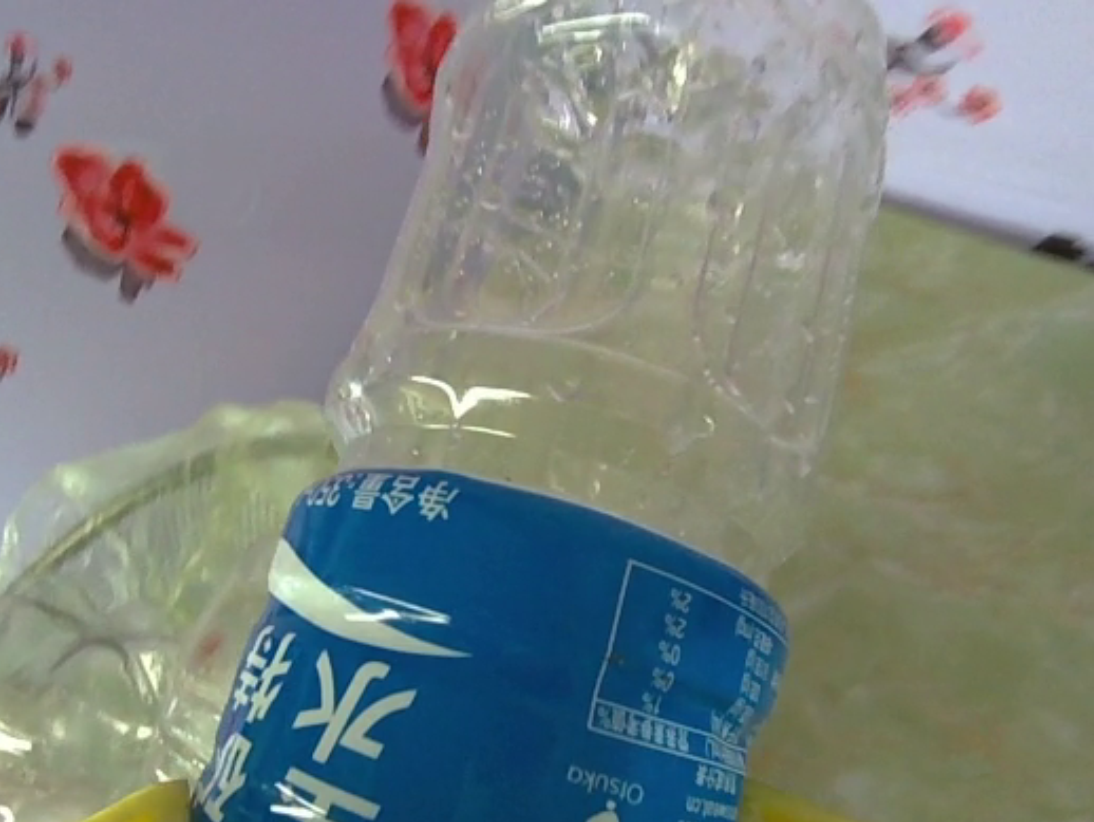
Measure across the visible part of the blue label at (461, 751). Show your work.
Actual size ≈ 5.0 cm
Endpoints: (228, 704), (737, 807)
Apparent size = √((737 - 228)² + (807 - 704)²) = 519 px
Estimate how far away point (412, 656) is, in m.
0.072
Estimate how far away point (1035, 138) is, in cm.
44.4
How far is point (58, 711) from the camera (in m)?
0.208
